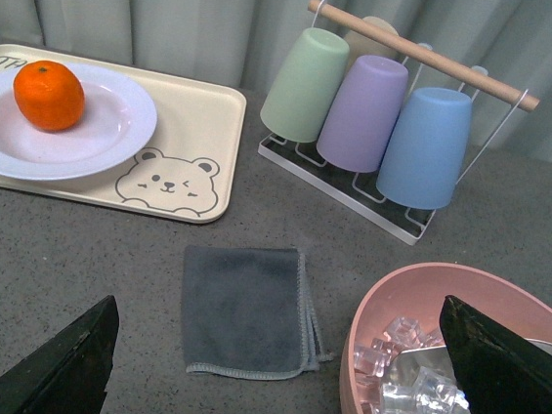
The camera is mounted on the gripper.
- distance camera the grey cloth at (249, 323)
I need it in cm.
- roughly 34.3 centimetres
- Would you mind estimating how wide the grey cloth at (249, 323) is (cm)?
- roughly 12.2 centimetres
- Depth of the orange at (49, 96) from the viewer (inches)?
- roughly 17.3 inches
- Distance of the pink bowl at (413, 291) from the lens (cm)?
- roughly 31.5 centimetres
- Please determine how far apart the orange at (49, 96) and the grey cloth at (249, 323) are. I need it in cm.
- roughly 33.7 centimetres
